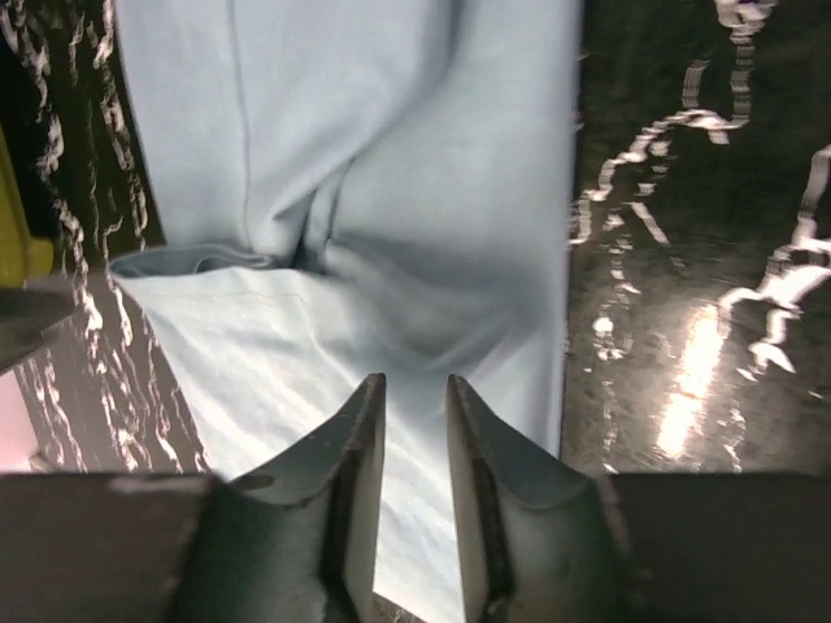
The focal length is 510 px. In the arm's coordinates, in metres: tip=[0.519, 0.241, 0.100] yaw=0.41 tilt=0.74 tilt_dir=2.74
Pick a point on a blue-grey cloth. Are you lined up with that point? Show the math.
Blue-grey cloth: pixel (359, 158)
Going straight down, the gripper lands at: (520, 303)
Error right in the image ≈ -0.080 m
Error up in the image ≈ 0.057 m
Image right, in the arm's axes = (cos(yaw), sin(yaw)) = (cos(0.41), sin(0.41)) = (0.917, 0.399)
Image up, in the arm's axes = (-sin(yaw), cos(yaw)) = (-0.399, 0.917)
Move = error right · image right + error up · image up = -0.080 · (0.917, 0.399) + 0.057 · (-0.399, 0.917) = (-0.096, 0.020) m
Goal = tip + move = (0.519, 0.241) + (-0.096, 0.020) = (0.423, 0.261) m
Distance to move = √((-0.096)² + 0.020²) = 0.098 m
Lined up (within 0.02 m)? 0.098 ≥ 0.02, so no
